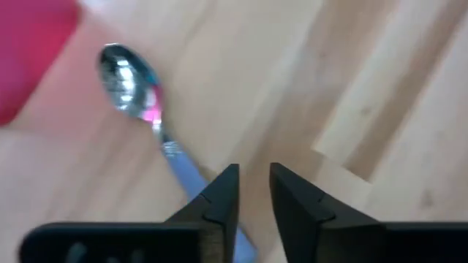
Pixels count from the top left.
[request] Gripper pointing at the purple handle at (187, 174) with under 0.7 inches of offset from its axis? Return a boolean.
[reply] false
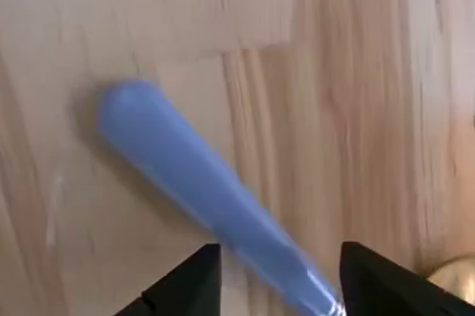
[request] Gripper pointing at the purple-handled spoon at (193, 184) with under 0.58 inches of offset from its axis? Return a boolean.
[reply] false
